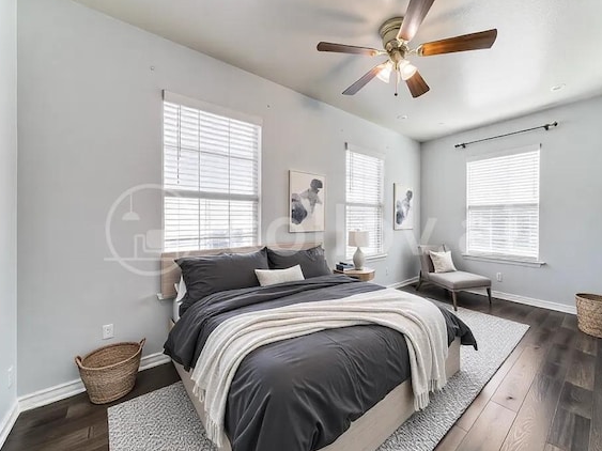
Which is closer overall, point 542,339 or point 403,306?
point 403,306

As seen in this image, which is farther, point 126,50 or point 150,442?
point 126,50

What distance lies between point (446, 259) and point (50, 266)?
485 cm

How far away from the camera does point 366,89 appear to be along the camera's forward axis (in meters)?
3.27

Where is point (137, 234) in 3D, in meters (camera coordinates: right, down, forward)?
(-1.40, 0.08, 2.34)

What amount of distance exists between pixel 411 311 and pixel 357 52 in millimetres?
1973

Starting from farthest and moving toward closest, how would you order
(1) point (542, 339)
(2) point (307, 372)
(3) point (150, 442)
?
(1) point (542, 339), (3) point (150, 442), (2) point (307, 372)

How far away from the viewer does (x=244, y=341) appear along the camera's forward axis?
1429mm

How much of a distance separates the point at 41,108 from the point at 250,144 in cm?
167

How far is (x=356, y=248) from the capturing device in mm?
3984

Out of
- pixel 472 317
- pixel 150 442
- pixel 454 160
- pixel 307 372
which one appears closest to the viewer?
pixel 307 372

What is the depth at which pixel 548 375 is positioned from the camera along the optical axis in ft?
6.97

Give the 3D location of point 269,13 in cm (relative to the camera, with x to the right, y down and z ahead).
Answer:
(-23, -166, 213)

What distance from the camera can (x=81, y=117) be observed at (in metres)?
2.13

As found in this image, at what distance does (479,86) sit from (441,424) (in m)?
3.47

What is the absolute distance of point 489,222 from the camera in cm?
436

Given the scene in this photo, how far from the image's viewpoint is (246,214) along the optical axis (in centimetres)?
302

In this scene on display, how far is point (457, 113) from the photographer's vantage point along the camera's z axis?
3.90 meters

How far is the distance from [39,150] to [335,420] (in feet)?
8.48

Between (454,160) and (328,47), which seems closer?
(328,47)

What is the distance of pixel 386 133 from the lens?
4.64 metres

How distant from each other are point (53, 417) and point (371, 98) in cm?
429

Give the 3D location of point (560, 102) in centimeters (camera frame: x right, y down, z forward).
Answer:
(348, -165, 347)
